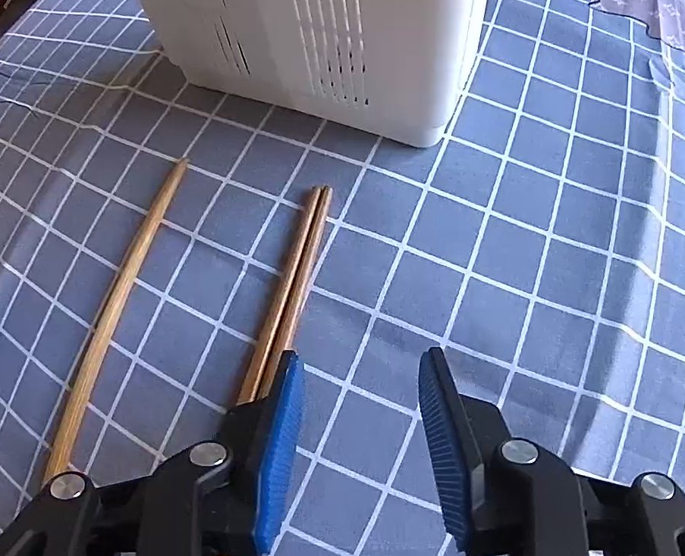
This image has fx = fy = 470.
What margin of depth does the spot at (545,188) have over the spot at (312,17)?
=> about 1.6 inches
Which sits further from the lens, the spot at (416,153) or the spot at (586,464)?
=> the spot at (416,153)
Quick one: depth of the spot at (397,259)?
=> about 6.7 inches
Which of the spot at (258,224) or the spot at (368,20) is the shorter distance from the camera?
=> the spot at (368,20)
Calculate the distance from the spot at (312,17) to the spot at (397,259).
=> about 3.6 inches
